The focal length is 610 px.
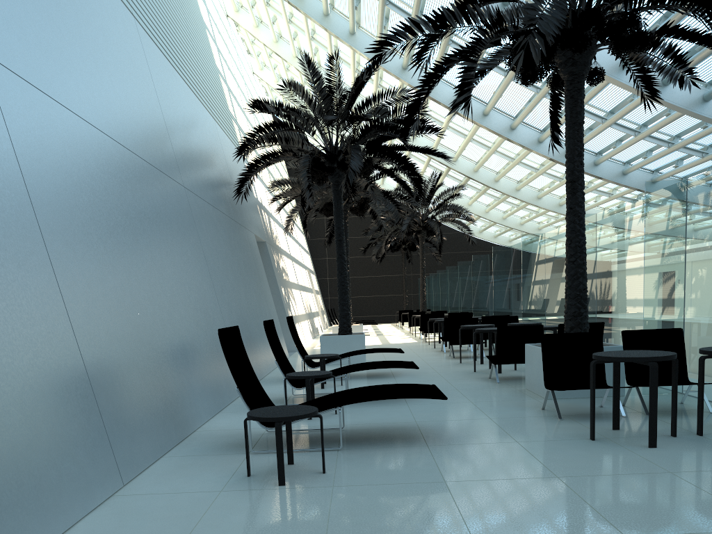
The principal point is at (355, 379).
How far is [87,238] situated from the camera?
5.22 m

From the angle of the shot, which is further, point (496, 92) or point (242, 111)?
point (242, 111)

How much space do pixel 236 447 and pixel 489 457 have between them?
7.84ft

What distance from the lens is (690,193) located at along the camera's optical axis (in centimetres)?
732

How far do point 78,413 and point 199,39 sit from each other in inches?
546

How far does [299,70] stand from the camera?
80.5ft

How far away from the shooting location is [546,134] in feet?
59.8

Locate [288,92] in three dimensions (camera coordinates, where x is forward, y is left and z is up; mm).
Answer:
(11711, 1310, 5544)

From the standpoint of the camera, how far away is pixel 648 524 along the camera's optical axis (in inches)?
136

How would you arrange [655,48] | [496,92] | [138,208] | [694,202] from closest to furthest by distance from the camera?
[138,208]
[694,202]
[655,48]
[496,92]

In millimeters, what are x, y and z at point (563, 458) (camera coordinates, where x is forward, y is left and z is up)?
(4922, -1685, -639)

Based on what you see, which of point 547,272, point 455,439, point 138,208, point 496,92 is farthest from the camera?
point 496,92

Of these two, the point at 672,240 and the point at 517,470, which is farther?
the point at 672,240

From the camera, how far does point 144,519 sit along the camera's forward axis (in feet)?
12.8

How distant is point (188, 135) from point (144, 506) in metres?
8.33

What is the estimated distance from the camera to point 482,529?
349 cm

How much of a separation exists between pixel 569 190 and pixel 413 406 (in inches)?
138

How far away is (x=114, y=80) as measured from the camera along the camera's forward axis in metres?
7.18

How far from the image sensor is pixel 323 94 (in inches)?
489

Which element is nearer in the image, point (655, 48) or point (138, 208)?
point (138, 208)

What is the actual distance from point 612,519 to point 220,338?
349 cm

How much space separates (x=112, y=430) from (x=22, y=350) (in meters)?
1.12

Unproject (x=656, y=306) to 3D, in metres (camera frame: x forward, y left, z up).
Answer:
(7.58, -3.75, 0.92)
